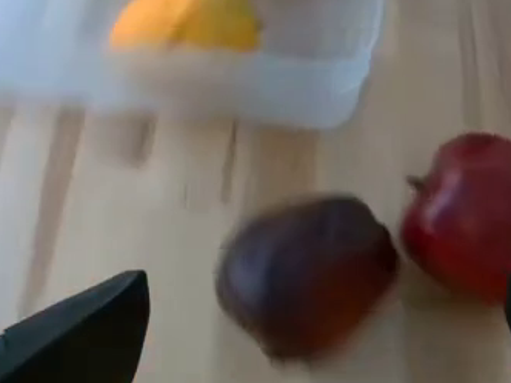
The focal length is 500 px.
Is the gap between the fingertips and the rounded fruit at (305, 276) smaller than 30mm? No.
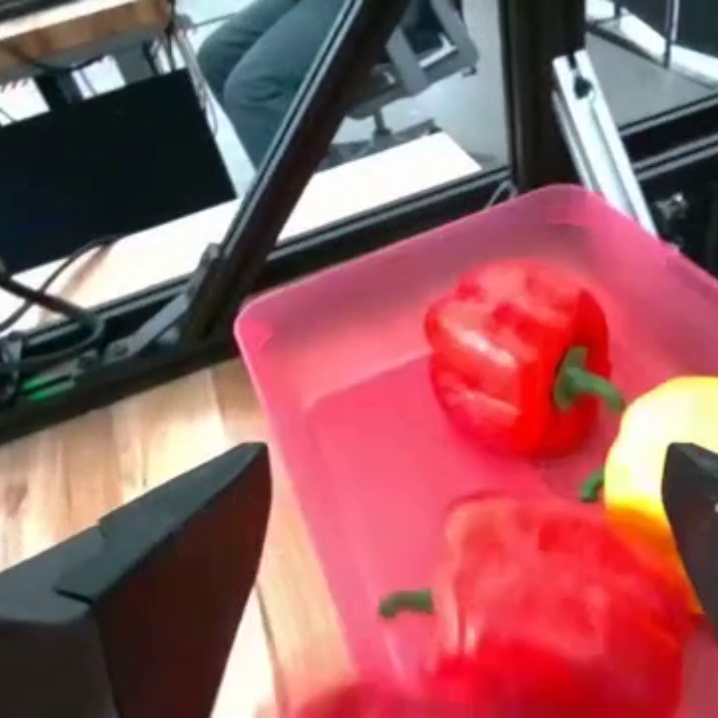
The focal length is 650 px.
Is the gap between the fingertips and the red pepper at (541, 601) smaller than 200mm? Yes.
